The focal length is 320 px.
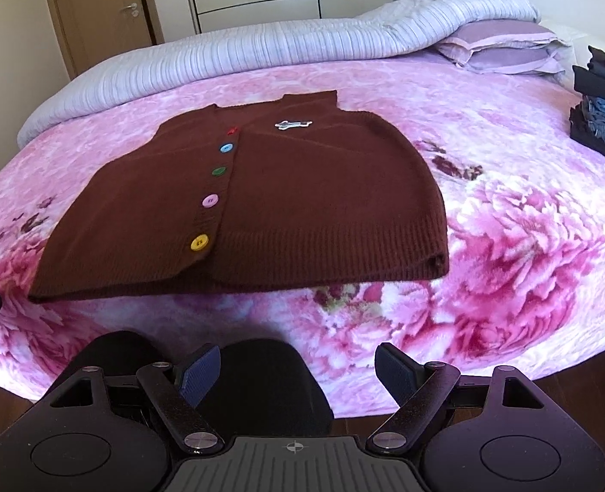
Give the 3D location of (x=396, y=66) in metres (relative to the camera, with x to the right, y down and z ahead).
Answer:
(0.264, -0.512, 0.775)

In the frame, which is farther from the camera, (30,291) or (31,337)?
(31,337)

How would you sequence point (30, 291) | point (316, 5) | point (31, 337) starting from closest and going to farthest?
point (30, 291) < point (31, 337) < point (316, 5)

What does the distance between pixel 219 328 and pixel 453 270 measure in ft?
0.778

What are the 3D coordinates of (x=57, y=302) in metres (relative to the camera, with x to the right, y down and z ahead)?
(-0.283, 0.059, 0.285)

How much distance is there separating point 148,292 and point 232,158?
0.205 m

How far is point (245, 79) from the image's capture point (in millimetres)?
776

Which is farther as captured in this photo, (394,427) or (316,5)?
(316,5)

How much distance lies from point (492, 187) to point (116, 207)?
0.445 m

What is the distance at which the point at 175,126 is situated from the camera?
1.825ft

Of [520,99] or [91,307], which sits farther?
[520,99]

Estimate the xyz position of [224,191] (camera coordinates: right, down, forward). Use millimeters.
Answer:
(-83, -59, 333)

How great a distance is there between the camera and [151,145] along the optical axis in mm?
503

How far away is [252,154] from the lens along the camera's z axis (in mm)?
390

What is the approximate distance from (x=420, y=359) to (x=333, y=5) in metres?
2.195

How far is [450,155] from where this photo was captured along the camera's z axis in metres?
0.367

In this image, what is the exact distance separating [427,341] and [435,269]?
13.5 cm

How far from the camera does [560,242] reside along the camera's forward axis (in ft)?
0.846

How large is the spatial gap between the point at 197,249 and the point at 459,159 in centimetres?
32.4

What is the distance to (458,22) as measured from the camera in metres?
0.713

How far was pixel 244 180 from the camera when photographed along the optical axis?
0.346 metres

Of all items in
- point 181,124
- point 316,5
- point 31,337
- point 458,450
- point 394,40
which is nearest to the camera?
point 458,450

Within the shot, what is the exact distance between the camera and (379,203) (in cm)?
29.6
